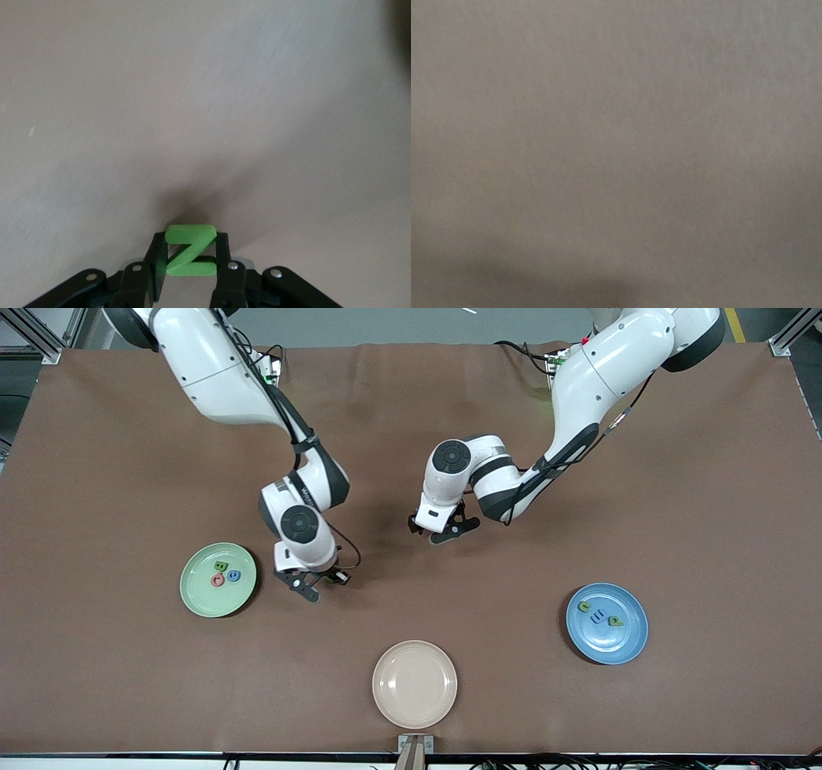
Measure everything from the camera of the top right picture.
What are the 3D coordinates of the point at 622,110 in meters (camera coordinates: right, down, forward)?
(0.001, -0.012, 0.164)

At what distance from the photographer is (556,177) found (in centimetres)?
16.5

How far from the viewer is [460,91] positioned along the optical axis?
0.158 meters

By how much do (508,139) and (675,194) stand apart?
0.161 feet

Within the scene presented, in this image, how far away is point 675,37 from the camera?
16.2 centimetres

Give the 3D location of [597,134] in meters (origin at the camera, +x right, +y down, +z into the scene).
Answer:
(-0.005, -0.005, 0.165)

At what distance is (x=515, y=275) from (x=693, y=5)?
90 millimetres

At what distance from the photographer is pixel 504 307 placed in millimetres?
171

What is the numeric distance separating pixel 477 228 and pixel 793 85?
3.80 inches

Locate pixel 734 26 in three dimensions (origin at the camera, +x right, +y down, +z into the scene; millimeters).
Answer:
(32, -34, 163)

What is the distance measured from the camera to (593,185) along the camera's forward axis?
0.167 metres

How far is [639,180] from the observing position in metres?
0.168

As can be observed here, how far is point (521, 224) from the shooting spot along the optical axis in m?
0.167

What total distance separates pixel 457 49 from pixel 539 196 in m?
0.046

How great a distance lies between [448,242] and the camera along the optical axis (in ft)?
0.542

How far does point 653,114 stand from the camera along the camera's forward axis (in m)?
0.165

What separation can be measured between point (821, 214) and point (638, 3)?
0.081 metres

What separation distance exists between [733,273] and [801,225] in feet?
0.079
